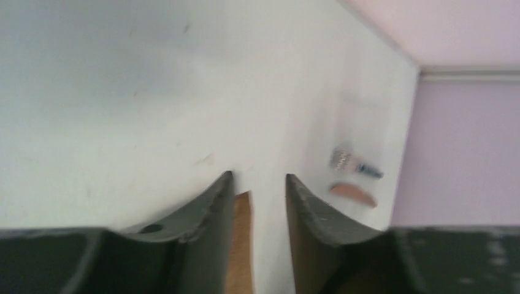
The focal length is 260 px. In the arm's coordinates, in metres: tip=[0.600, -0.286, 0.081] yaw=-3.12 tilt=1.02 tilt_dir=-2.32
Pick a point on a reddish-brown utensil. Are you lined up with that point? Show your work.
Reddish-brown utensil: pixel (352, 193)
Spot straight below the gripper: (194, 160)
Gap right in the picture ≈ 0.288 m
Gap up in the picture ≈ -0.117 m
Picture right, in the arm's axes = (cos(yaw), sin(yaw)) = (cos(-3.12), sin(-3.12)) = (-1.000, -0.022)
Picture up, in the arm's axes = (-sin(yaw), cos(yaw)) = (0.022, -1.000)
Move = gap right * picture right + gap up * picture up = 0.288 * (-1.000, -0.022) + (-0.117) * (0.022, -1.000) = (-0.291, 0.111) m
New position = tip + move = (0.600, -0.286) + (-0.291, 0.111) = (0.309, -0.175) m
Distance to move = sqrt((-0.291)^2 + 0.111^2) = 0.311 m
Lined up (within 0.02 m)? 0.311 >= 0.02, so no
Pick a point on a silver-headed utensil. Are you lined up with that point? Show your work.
Silver-headed utensil: pixel (346, 160)
Spot straight below the gripper: (194, 160)
Gap right in the picture ≈ 0.256 m
Gap up in the picture ≈ -0.055 m
Picture right, in the arm's axes = (cos(yaw), sin(yaw)) = (cos(-3.12), sin(-3.12)) = (-1.000, -0.022)
Picture up, in the arm's axes = (-sin(yaw), cos(yaw)) = (0.022, -1.000)
Move = gap right * picture right + gap up * picture up = 0.256 * (-1.000, -0.022) + (-0.055) * (0.022, -1.000) = (-0.257, 0.049) m
New position = tip + move = (0.600, -0.286) + (-0.257, 0.049) = (0.343, -0.237) m
Distance to move = sqrt((-0.257)^2 + 0.049^2) = 0.262 m
Lined up (within 0.02 m)? 0.262 >= 0.02, so no
